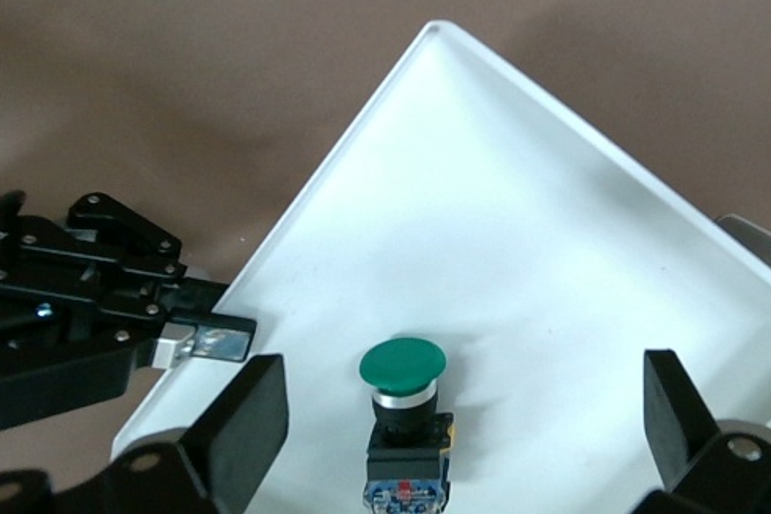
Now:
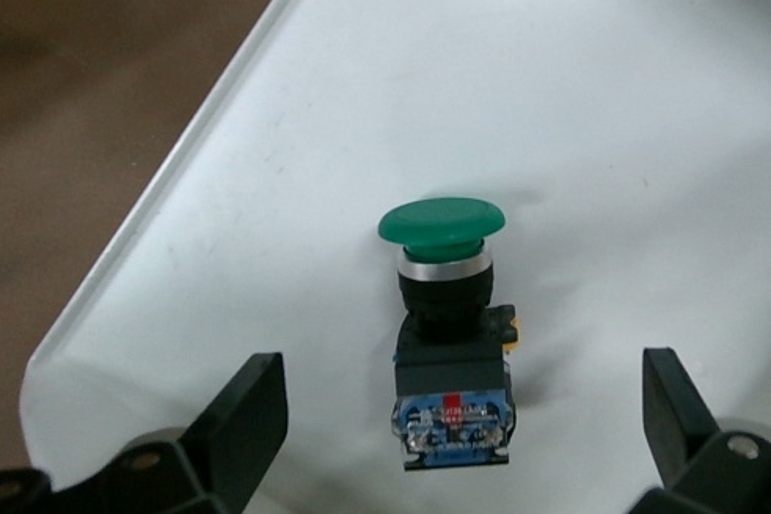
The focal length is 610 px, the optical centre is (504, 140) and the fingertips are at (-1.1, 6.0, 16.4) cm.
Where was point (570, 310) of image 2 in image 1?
[494, 417]
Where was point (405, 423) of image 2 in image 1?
[372, 498]
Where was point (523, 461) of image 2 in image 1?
out of view
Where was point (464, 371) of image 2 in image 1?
[413, 466]
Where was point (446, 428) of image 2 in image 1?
[400, 503]
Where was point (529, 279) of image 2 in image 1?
[464, 395]
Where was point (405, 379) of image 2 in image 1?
[373, 469]
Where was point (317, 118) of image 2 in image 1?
[320, 279]
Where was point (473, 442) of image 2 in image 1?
[417, 512]
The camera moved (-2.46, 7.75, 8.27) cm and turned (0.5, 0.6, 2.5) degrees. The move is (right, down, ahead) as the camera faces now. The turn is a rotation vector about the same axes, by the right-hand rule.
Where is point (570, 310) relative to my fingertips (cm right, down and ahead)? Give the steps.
In image 1: (494, 417)
Lens distortion: small
Without the rotation = (494, 417) rotated by (-0.5, -0.6, -2.5) degrees = (500, 424)
Shift in y = 424 - 310 = 114 px
Pixels from centre = 424 - 140 = 284 px
Depth = (focal length * move down - pixels from centre * move ahead) / shift = (610 * 7.75 - 284 * 8.27) / 114 = (4727.5 - 2348.68) / 114 = 2378.82 / 114 = 20.9 cm
Right of the camera = (x - centre x) * depth / focal length = (570 - 504) * 20.9 / 610 = 2.3 cm
Down from the camera = (y - centre y) * depth / focal length = (310 - 140) * 20.9 / 610 = 5.8 cm
From the fingertips = (right, down, depth) - fingertips = (2.3, 5.8, 20.9) - (-1.1, 6.0, 16.4) = (3.4, -0.2, 4.5) cm
Between the fingers? no
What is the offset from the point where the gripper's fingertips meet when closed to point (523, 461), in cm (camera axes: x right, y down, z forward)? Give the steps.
In image 1: out of view, so can't triangulate
Estimated depth ≈ 21.1 cm
Right of the camera = (x - centre x) * depth / focal length = (523 - 504) * 21.1 / 610 = 0.7 cm
Down from the camera = (y - centre y) * depth / focal length = (461 - 140) * 21.1 / 610 = 11.1 cm
From the fingertips = (right, down, depth) - fingertips = (0.7, 11.1, 21.1) - (-1.1, 6.0, 16.4) = (1.8, 5.1, 4.7) cm
Between the fingers? no
